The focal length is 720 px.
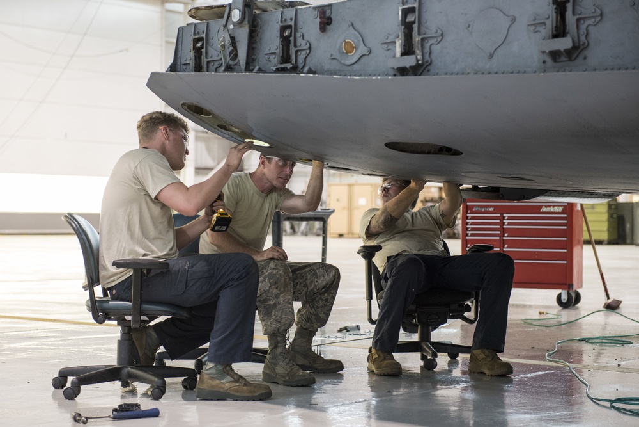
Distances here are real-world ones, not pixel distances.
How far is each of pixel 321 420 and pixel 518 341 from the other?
8.41 feet

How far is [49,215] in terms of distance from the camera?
24188 mm

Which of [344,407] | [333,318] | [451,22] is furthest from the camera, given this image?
[333,318]

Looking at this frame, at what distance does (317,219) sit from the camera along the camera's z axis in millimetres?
6508

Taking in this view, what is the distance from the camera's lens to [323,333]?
5227 millimetres

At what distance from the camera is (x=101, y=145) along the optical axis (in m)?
23.1

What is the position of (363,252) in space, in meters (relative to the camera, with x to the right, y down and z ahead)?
(0.24, 0.21, 3.93)

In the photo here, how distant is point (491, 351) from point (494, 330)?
0.11 metres

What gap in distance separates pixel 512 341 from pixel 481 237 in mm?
2567

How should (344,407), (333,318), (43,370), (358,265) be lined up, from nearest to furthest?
(344,407), (43,370), (333,318), (358,265)

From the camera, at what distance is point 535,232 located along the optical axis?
7.17 meters

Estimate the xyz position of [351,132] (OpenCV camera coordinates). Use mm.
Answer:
(133, -340, 3029)

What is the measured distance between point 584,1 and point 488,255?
187cm

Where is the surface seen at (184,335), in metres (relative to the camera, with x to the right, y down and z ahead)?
(-0.64, 0.58, 3.46)

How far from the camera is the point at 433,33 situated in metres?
2.42

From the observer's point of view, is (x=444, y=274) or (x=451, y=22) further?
(x=444, y=274)

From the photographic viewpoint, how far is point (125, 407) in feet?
9.21

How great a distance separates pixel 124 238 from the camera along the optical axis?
9.95 ft

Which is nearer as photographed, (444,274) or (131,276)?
(131,276)

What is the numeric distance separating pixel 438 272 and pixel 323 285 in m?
0.64

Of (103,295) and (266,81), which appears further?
(103,295)

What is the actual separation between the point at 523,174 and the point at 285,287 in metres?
1.36

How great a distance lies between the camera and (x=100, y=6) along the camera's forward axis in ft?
70.1
